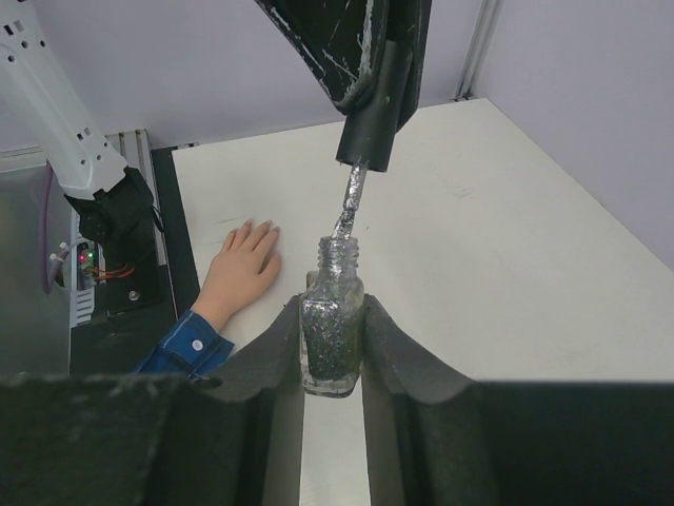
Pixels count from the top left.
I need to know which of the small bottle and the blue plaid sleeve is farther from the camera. the blue plaid sleeve
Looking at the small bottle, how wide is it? 1.8 cm
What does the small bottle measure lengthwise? 4.6 cm
